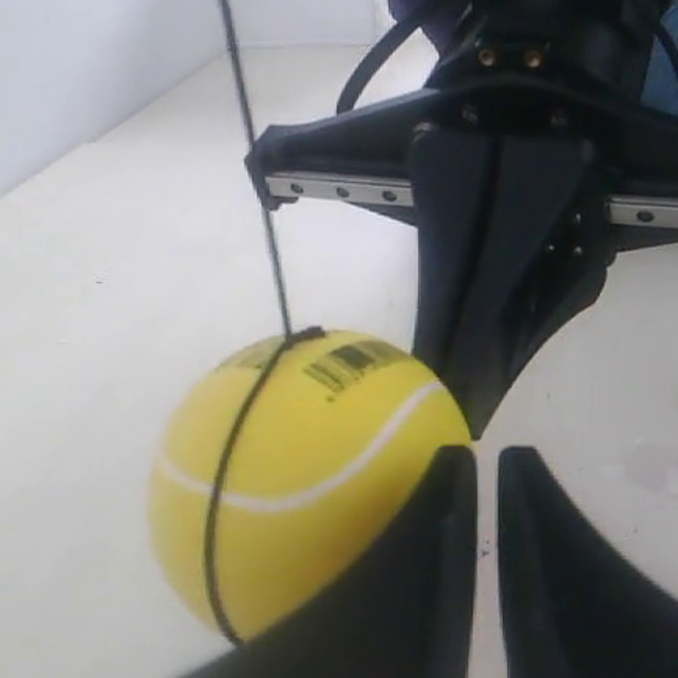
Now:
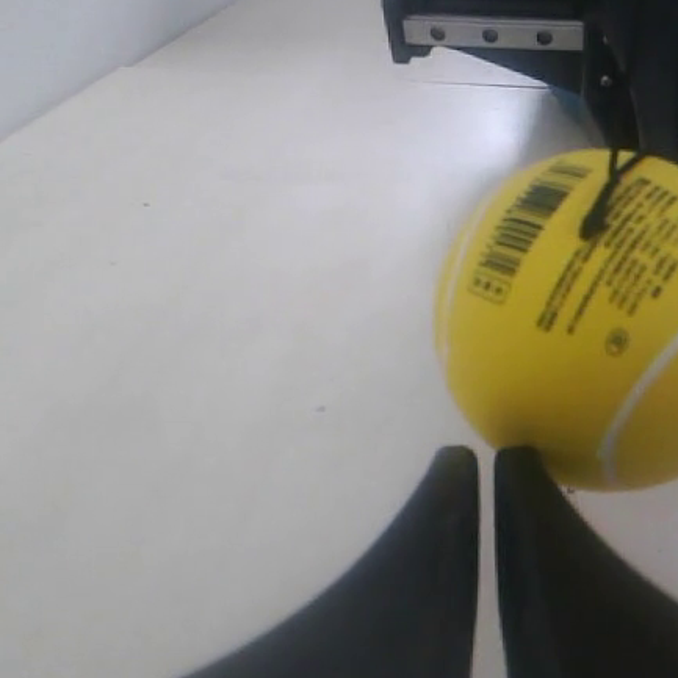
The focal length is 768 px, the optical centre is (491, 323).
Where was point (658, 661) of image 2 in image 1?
on the gripper
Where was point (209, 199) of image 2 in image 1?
[159, 273]
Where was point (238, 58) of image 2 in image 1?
[199, 129]
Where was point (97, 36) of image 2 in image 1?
[59, 116]
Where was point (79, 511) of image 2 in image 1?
[12, 595]
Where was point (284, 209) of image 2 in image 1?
[231, 279]
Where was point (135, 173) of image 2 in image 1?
[90, 250]
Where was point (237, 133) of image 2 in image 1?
[192, 205]
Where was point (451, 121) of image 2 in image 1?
hidden
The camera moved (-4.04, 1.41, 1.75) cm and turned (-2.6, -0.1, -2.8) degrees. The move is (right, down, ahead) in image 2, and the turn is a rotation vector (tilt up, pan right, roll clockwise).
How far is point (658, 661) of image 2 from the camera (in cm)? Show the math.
Same point in image 1: it moves with the camera, so can't triangulate
Depth ≈ 5.7 cm
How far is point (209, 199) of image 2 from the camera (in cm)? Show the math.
Same point in image 1: (159, 273)
Lens distortion: small
With the camera's turn undone = (159, 273) rotated by (2.6, 0.1, 2.8) degrees = (163, 222)
Parallax in x = 163 − 209 = -46 px
Pixels from centre = 163 − 491 = -328 px
Depth = (focal length × move right − pixels from centre × move ahead) ÷ parallax = (768 × (-4.04) − (-328) × 1.75) ÷ (-46) = (-3102.72 − (-574)) ÷ (-46) = -2528.72 ÷ (-46) = 55.0 cm
